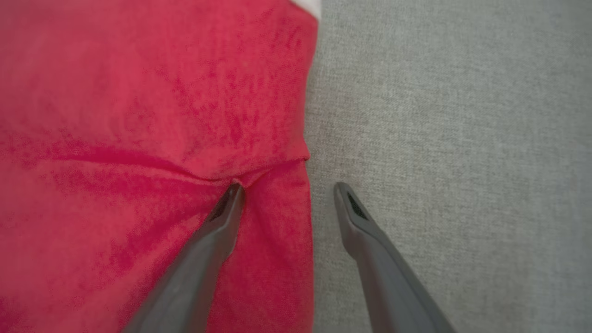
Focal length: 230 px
In this image, the depth of the spot at (433, 95) is roughly four inches.
The red cloth located at (139, 115) sits four inches from the camera.
The z-distance from the camera to the spot at (236, 273) is four inches.
In this image, the depth of the spot at (249, 225) is roughly four inches.
In camera coordinates, the spot at (293, 293) has a depth of four inches.
Going straight from the spot at (433, 95) to the red cloth located at (139, 115) covers six inches.
